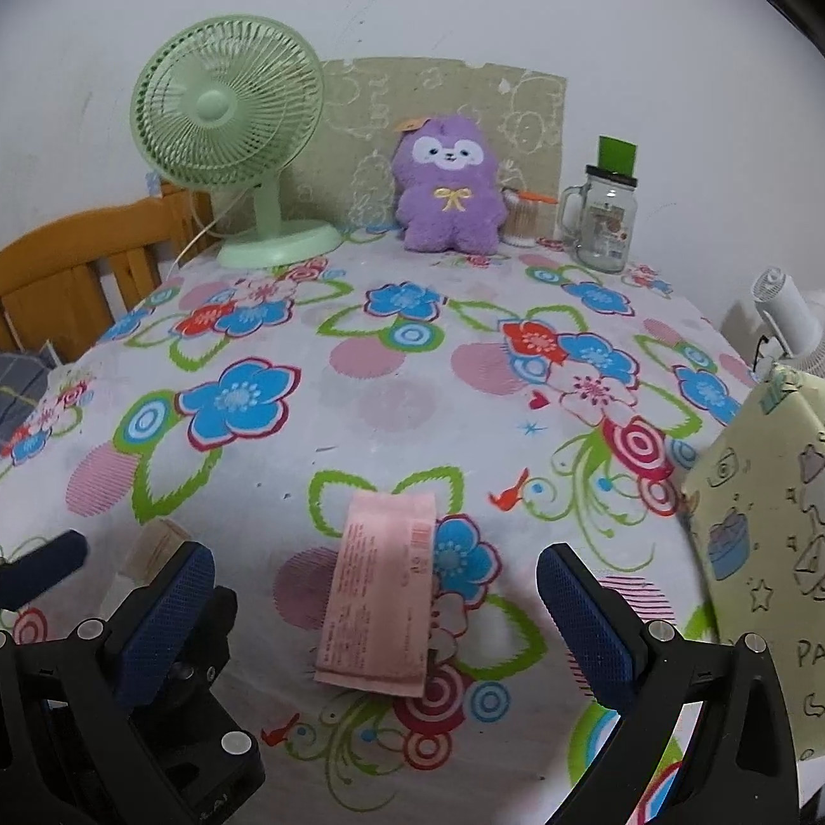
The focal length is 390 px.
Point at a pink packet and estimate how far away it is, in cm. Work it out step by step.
Position in the image: (384, 597)
Opposite edges: (331, 583), (433, 598)
Size in pixels = √((433 - 331)² + (598 - 583)²) = 103 px
Real size ≈ 4.0 cm
Depth = focal length · real size / size in pixels = 390 · 4.0 / 103 = 15.1 cm
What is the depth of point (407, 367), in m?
0.263
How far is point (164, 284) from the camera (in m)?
0.432
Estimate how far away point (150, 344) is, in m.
0.312
